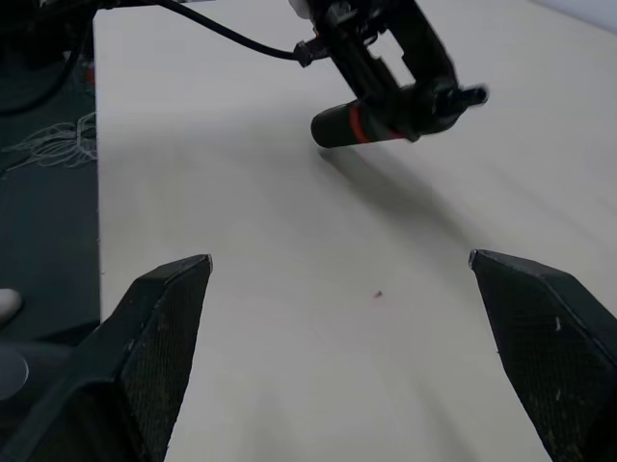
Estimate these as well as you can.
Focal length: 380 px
Relative to the camera, is the point at (189, 317) farther off than the electric screwdriver at (371, 124)?
(A) No (B) Yes
Answer: A
Which of the point at (201, 285) and the point at (394, 133) is at the greater distance from the camera?
(A) the point at (201, 285) (B) the point at (394, 133)
Answer: B
Would the point at (119, 251) be more than 20 centimeters from the camera in this shot?
(A) No (B) Yes
Answer: B
Please tell me the depth of the point at (480, 254) as seen from the camera.
(A) 9.7 centimeters (B) 5.9 centimeters
Answer: A
